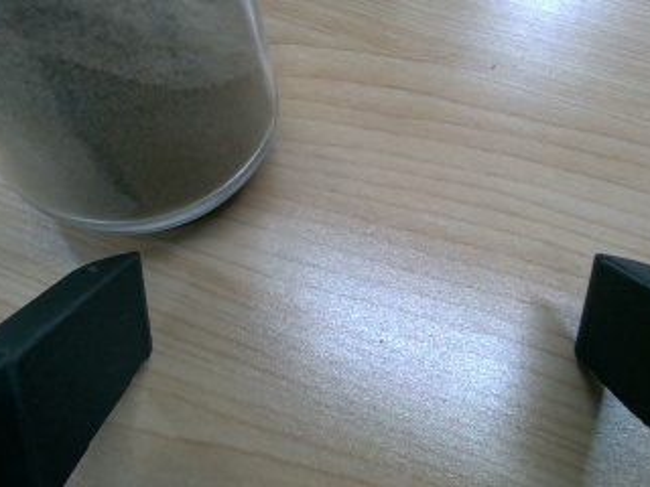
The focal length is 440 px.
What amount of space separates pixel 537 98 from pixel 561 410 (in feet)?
0.34

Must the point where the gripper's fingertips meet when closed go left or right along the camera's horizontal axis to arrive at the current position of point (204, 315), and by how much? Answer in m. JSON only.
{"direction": "left", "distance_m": 0.040}

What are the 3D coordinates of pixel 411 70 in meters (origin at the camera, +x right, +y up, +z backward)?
(0.031, 0.063, -0.161)

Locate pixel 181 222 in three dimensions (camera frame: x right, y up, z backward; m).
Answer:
(-0.038, 0.006, -0.117)

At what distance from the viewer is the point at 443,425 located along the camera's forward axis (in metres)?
0.11

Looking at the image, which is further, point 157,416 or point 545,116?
point 545,116

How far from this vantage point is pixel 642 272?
0.08 meters

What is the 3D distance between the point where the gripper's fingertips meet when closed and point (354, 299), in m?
0.01

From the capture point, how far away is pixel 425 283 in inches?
4.82

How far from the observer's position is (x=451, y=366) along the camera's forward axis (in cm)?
11.2

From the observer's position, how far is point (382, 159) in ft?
0.47

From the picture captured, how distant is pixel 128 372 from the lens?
0.08 meters

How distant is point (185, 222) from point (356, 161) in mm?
57

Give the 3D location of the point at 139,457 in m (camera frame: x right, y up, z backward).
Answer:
(-0.043, -0.050, -0.102)

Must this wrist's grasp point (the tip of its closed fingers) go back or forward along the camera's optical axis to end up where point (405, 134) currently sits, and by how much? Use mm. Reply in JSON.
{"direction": "forward", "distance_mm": 34}

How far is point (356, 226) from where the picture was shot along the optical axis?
13.0cm

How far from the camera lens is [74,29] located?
7.3 centimetres

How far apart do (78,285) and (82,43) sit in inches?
1.63

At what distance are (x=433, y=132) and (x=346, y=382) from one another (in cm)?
8.6

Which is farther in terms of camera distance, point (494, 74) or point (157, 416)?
point (494, 74)

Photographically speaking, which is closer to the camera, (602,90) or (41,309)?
(41,309)

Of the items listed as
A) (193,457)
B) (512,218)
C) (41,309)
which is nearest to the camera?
(41,309)

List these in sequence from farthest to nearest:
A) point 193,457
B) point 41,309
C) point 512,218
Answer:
point 512,218 > point 193,457 > point 41,309

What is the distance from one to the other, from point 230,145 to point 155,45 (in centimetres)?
3.2

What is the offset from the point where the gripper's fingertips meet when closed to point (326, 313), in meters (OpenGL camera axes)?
(-0.008, -0.012, -0.006)

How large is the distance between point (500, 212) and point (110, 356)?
0.363 ft

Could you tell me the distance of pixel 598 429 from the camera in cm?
10.6
